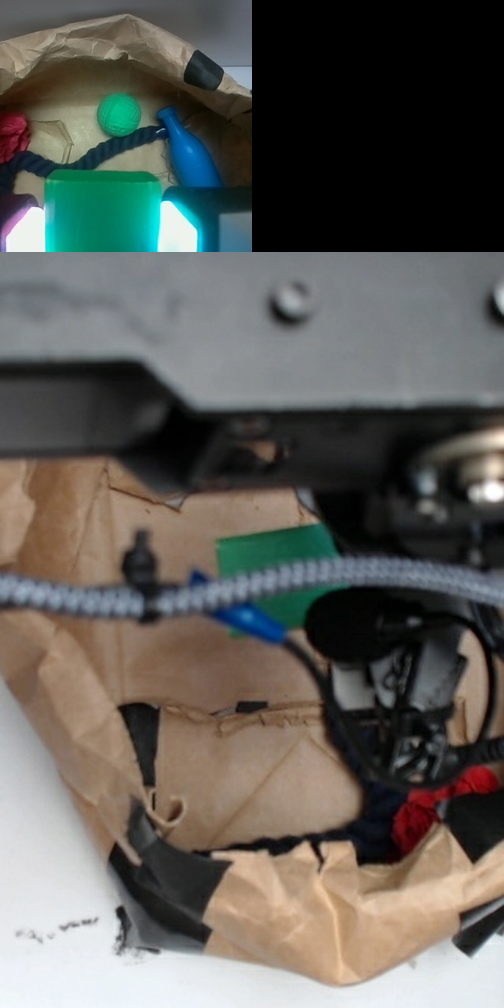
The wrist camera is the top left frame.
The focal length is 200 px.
What's the distance from my viewpoint to point (x=193, y=149), in cm?
=> 18.5cm
What's the z-distance of the crumpled brown paper nest at (x=89, y=41) from the camera, in cm?
=> 12.4cm
Do you think the green block at (x=102, y=224) or the dimpled green ball at (x=118, y=113) is closer to the camera?
=> the green block
depth of point (x=119, y=163)
I need it in cm.
=> 20.5cm
How far does the camera sit from the blue bottle at (x=189, y=157), in cm?
=> 18.5cm
Point (x=23, y=47): less than 6cm from camera?
=> no
Which lies at a shorter distance from the camera: point (x=88, y=10) or point (x=72, y=200)?
=> point (x=72, y=200)
Estimate how far from the lens point (x=91, y=228) is. I need it in cm.
=> 6.5cm
